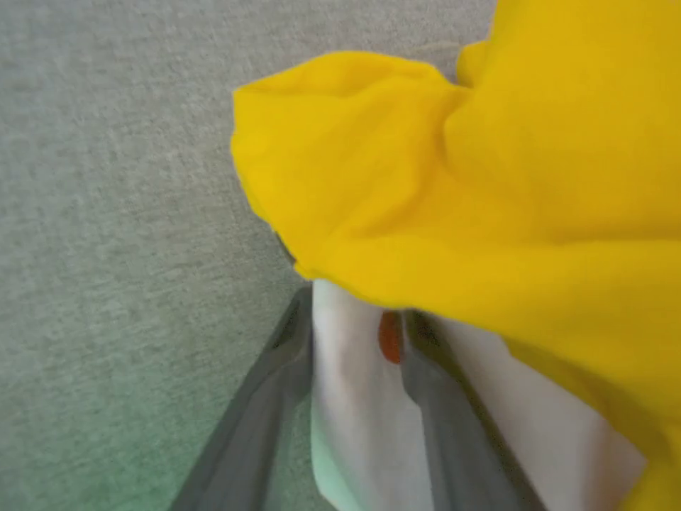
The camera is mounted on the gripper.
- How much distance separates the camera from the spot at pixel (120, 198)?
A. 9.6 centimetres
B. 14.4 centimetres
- A.
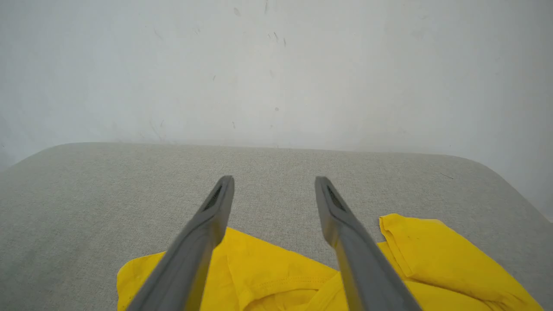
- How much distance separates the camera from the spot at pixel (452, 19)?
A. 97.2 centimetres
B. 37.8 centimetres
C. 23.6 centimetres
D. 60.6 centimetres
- B.
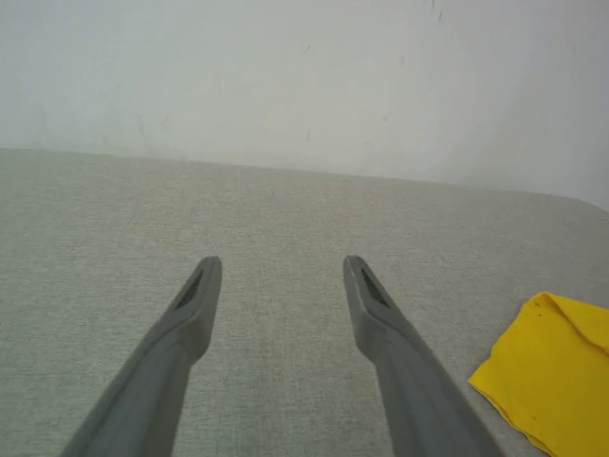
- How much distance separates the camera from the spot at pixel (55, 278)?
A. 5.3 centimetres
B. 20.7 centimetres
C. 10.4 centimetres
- B.
